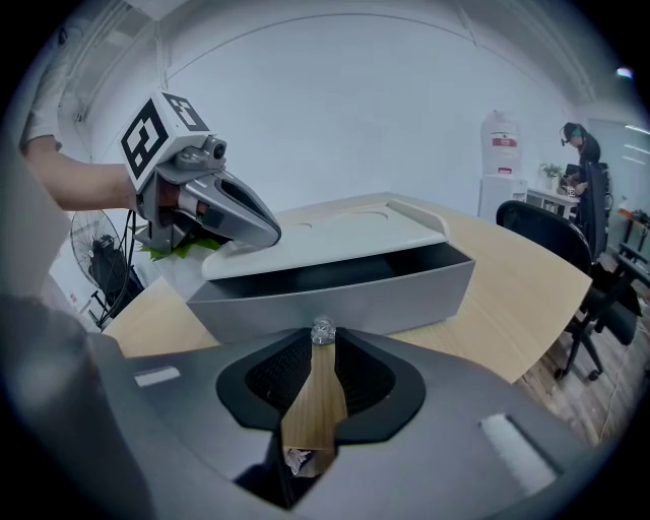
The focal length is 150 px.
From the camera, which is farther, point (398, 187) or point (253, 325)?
point (398, 187)

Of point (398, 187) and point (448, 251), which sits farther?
point (398, 187)

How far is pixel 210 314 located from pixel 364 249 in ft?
0.501

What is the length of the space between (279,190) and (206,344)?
2.992ft

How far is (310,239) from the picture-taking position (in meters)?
0.162

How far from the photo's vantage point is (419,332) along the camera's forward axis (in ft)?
0.386

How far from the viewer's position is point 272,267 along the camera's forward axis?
13.5 centimetres

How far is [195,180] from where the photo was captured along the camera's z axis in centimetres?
10.6

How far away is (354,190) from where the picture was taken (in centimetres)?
90.0

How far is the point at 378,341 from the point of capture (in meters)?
0.077

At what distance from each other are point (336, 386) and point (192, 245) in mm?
223

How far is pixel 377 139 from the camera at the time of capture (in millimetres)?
760

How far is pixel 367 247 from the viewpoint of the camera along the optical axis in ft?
0.405

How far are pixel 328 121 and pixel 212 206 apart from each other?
0.952 m

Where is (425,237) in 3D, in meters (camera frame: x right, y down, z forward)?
(0.086, -0.017, 0.119)

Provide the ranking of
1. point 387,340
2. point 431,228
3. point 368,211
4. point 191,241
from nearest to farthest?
1. point 387,340
2. point 431,228
3. point 191,241
4. point 368,211

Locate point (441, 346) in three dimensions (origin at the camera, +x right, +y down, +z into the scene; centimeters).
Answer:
(9.7, 7.6, 10.0)

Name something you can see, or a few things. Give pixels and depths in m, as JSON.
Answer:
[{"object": "grey drawer", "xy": [350, 295], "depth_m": 0.107}]
